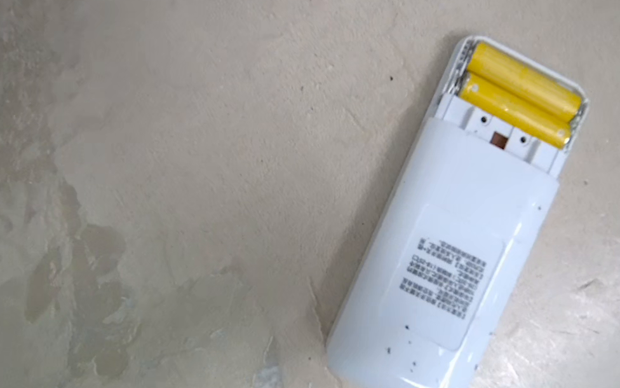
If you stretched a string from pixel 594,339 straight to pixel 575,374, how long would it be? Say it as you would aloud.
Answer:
Fifteen millimetres
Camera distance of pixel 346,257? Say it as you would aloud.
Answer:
One hundred sixty-eight millimetres
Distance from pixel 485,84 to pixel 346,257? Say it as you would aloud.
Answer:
Eighty millimetres
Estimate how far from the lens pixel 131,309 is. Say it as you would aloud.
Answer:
One hundred seventy-five millimetres
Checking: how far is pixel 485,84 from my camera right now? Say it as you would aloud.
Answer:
One hundred fifty-three millimetres
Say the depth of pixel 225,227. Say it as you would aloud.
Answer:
One hundred seventy-two millimetres
